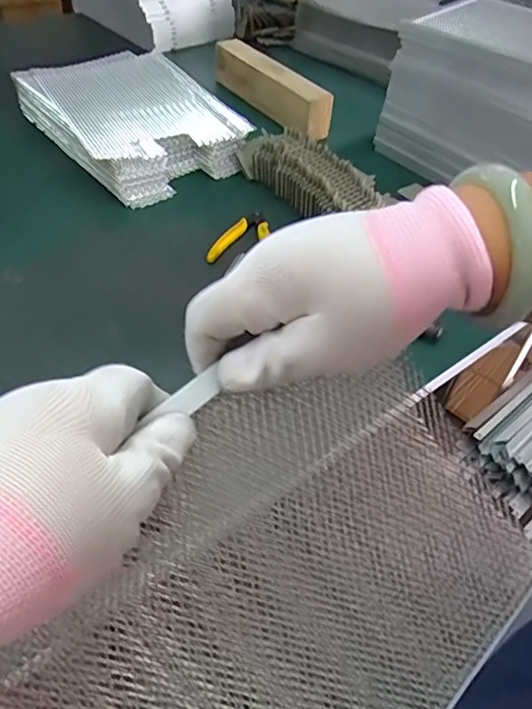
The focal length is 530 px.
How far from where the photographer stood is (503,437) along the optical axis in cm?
61.4

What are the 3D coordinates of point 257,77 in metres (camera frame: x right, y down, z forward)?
(-0.014, -0.449, 0.864)

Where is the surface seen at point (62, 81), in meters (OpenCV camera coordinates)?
(-0.300, -0.403, 0.789)

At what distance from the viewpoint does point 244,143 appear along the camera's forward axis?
74.8 centimetres

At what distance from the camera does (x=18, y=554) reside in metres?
0.150

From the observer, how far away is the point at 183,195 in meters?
0.724

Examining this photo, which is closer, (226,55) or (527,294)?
(527,294)

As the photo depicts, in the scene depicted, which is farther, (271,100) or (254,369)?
(271,100)

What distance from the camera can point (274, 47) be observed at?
1125 millimetres

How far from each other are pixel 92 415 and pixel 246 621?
21.0 cm

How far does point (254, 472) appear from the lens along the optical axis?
36.0 cm

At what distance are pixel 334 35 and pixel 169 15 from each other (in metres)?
0.319

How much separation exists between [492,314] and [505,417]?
435 millimetres

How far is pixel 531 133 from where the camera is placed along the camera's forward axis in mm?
642

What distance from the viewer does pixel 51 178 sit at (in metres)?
0.709

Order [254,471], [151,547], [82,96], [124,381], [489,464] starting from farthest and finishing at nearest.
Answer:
[82,96] → [489,464] → [254,471] → [151,547] → [124,381]

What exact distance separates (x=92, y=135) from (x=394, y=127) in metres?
0.424

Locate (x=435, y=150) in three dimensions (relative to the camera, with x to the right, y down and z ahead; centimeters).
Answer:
(23.6, -28.5, 74.4)

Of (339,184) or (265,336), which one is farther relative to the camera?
(339,184)

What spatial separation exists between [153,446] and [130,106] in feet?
2.322

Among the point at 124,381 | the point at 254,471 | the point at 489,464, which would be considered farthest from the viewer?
the point at 489,464

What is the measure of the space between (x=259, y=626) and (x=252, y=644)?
0.036ft

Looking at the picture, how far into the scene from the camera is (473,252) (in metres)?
0.209
